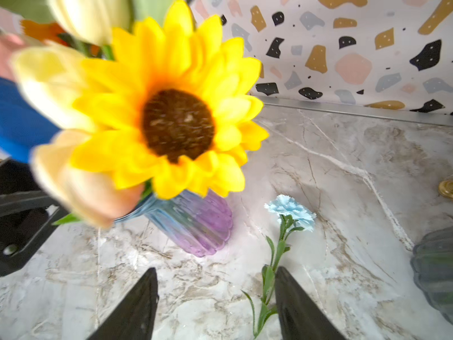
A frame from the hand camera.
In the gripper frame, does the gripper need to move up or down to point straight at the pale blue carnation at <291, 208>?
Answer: down
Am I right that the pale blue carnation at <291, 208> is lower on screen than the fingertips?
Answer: no
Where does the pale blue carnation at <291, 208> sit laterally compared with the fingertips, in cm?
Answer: right by 11 cm
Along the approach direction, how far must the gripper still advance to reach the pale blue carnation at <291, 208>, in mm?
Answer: ~160 mm
